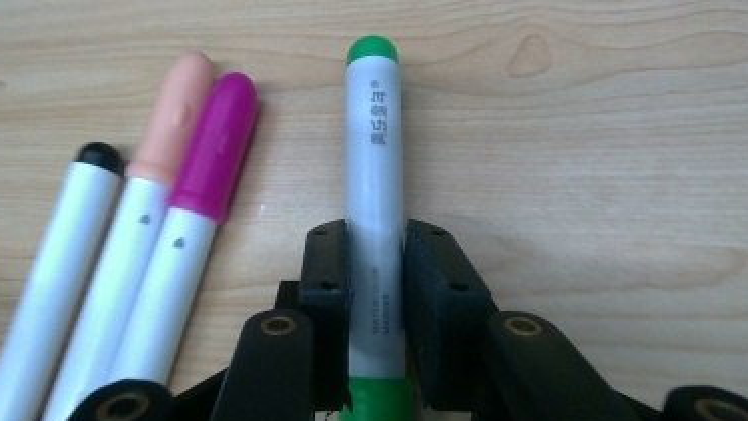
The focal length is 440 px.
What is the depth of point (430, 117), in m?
0.129
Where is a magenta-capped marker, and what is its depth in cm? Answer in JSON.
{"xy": [203, 185], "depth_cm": 12.4}
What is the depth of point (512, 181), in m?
0.118
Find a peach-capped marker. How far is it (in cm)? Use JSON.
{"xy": [153, 167], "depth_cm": 13.0}
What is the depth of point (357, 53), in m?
0.112
